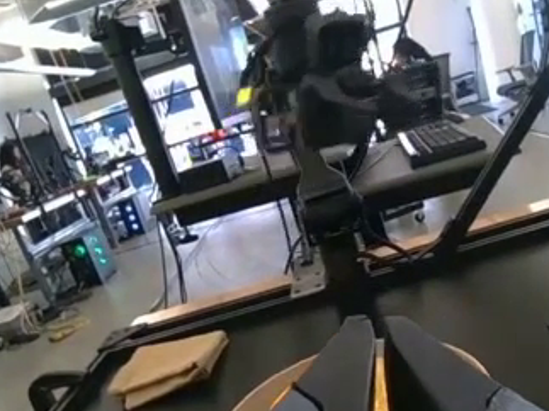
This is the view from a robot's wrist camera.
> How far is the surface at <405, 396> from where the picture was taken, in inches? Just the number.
3.3
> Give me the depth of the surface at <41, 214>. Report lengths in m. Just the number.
4.880
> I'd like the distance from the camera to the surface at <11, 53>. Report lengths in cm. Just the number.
546.1
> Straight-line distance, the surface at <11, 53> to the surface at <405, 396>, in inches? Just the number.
239.1
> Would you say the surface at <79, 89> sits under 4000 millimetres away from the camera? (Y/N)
N
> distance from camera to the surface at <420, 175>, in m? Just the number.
1.080
